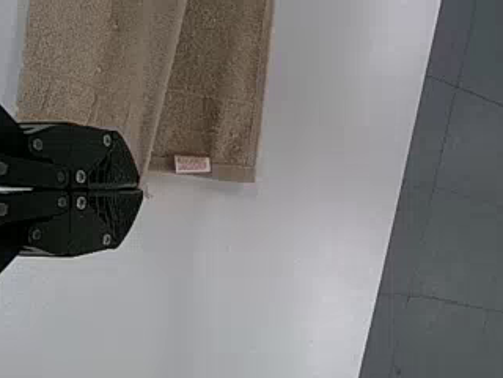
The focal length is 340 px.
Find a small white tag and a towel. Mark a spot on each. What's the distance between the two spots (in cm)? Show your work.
Small white tag: pixel (194, 164), depth ≈ 27.5 cm
Towel: pixel (219, 77), depth ≈ 27.9 cm
Gap in the image plane ≈ 7.4 cm
Depth gap = 27.9 − 27.5 = 0.4 cm
Distance = √(gap in the image plane² + depth gap²) = √(7.4² + 0.4²) = 7.4 cm
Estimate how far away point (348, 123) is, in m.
0.32
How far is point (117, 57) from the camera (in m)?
0.26
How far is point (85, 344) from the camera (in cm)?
27.4
